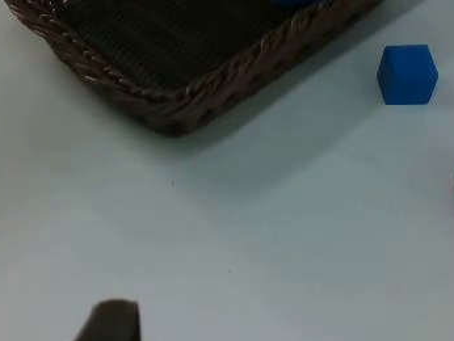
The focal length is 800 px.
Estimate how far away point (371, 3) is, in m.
0.576
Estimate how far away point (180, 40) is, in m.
0.568
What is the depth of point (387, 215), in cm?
48.0
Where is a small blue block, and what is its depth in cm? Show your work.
Location: (407, 75)
Endpoints: (378, 74), (437, 74)
Size in pixels = 437 - 378 = 59 px
Actual size ≈ 3.9 cm
Depth = focal length * actual size / size in pixels = 800 * 3.9 / 59 = 52.9 cm
